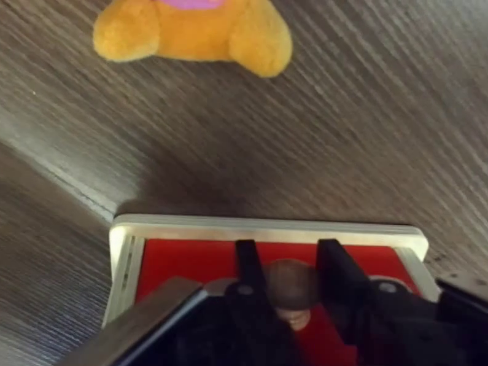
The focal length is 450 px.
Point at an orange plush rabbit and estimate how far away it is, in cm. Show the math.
Location: (185, 29)
Edge pixels: (94, 38), (290, 38)
Size in the image = 290 − 94 = 196 px
Actual size ≈ 6.0 cm
Depth = focal length × actual size ÷ size in the image = 450 × 6.0 ÷ 196 = 13.8 cm
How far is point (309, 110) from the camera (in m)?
0.19
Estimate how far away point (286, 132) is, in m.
0.19
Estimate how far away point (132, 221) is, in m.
0.21
